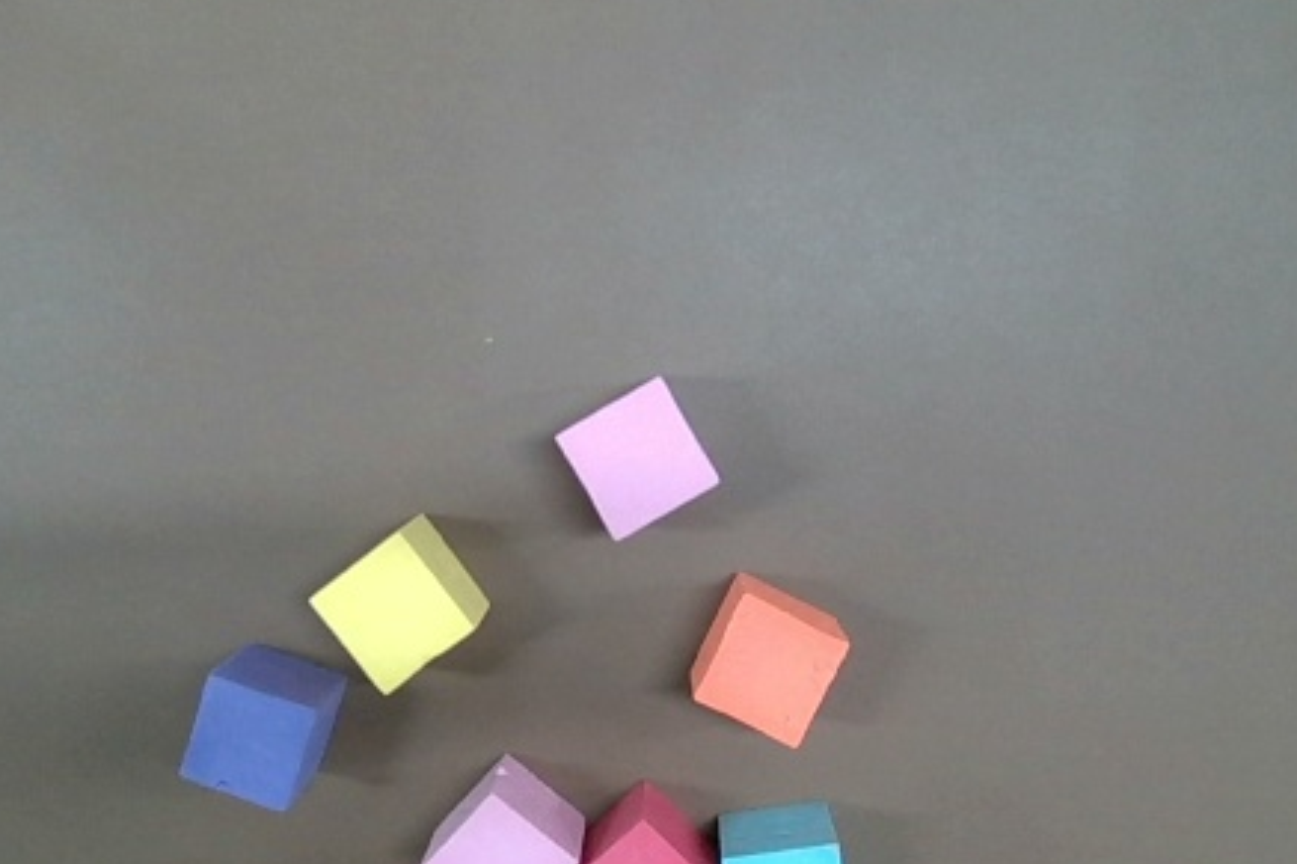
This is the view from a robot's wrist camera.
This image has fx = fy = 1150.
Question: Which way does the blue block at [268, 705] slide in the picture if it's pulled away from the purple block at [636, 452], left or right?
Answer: left

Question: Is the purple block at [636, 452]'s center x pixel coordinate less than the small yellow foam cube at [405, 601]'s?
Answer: no

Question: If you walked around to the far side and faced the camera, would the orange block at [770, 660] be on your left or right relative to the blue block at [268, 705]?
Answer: left

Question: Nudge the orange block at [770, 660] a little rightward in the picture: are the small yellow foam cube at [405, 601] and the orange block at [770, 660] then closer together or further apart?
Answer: further apart

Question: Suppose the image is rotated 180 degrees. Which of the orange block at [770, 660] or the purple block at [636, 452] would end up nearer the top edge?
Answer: the orange block

